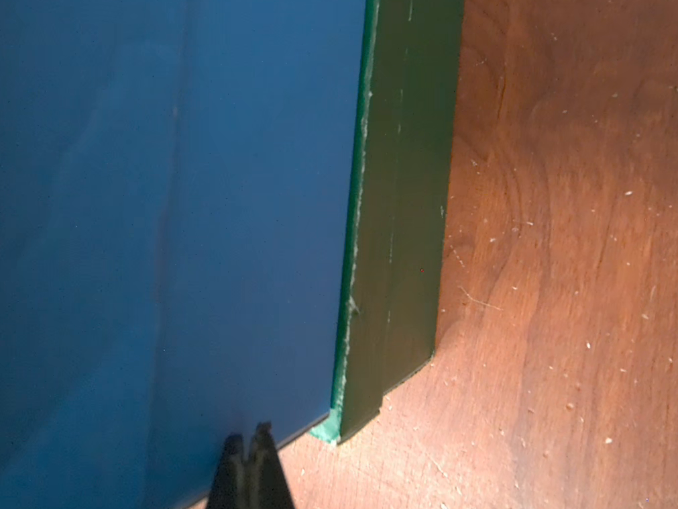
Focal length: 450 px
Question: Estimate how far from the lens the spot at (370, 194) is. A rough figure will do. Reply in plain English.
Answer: The distance from the camera to the spot at (370, 194) is 14 centimeters.

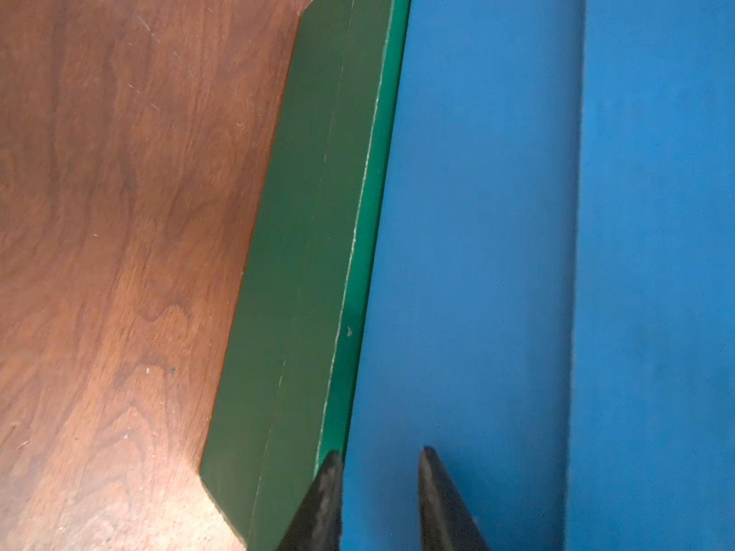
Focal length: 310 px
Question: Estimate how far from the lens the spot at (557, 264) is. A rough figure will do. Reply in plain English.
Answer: The distance from the camera to the spot at (557, 264) is 7 centimeters.

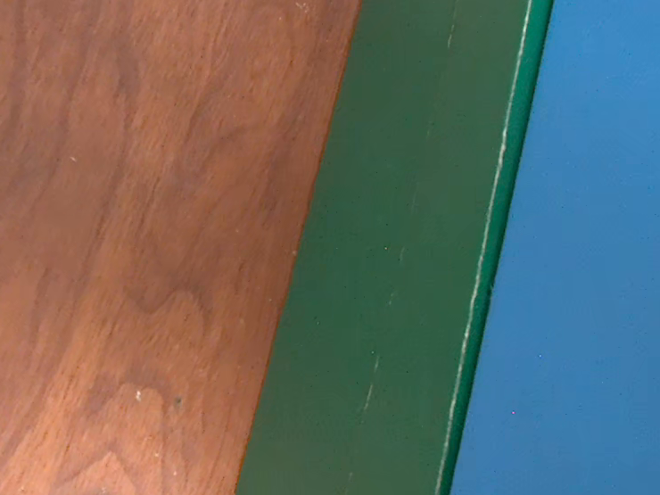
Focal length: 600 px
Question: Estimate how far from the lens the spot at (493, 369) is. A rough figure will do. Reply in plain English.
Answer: The distance from the camera to the spot at (493, 369) is 13 centimeters.

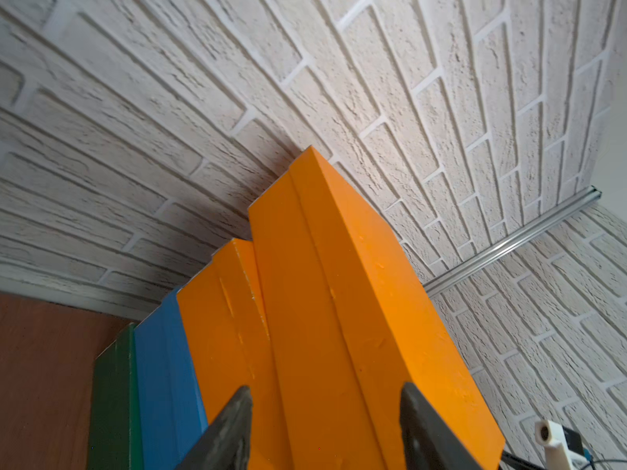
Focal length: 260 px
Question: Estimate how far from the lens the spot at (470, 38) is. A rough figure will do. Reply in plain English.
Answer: The distance from the camera to the spot at (470, 38) is 35 centimeters.

